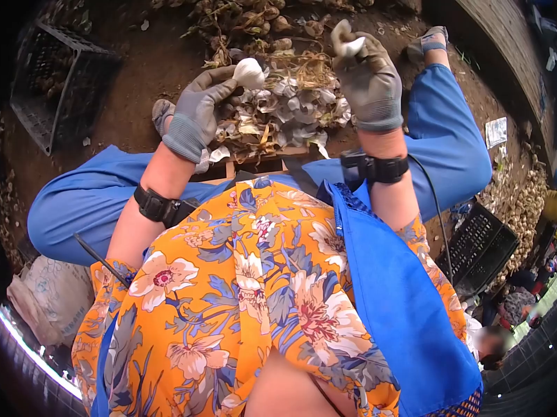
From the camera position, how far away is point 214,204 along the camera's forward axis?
235 millimetres

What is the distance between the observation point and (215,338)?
0.124 m

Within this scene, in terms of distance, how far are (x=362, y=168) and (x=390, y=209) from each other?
0.241ft

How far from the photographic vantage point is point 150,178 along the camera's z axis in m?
0.246

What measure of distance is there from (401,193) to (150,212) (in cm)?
34.8

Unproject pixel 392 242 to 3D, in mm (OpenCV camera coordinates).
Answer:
(96, 29, 160)

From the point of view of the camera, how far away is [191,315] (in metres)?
0.131

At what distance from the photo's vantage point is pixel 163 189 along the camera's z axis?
0.827ft

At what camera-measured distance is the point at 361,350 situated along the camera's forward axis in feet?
0.344

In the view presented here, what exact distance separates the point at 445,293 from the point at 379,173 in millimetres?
186

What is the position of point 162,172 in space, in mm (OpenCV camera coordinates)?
(-151, -45, 247)

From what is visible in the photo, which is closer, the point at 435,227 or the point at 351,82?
the point at 351,82

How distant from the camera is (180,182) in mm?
277

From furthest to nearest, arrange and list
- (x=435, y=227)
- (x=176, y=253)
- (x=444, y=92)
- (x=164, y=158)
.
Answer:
(x=435, y=227) > (x=444, y=92) > (x=164, y=158) > (x=176, y=253)

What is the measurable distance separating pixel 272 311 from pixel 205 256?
2.52 inches

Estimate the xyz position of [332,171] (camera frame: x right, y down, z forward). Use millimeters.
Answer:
(93, -65, 360)

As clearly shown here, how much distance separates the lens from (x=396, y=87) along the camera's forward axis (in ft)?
0.685

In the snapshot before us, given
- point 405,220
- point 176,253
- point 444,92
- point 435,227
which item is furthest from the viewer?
point 435,227

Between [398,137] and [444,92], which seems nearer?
[398,137]

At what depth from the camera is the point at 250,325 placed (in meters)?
0.127

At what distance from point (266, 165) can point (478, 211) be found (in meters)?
1.035

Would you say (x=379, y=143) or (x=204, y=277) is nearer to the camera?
(x=204, y=277)

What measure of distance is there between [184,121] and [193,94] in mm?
40
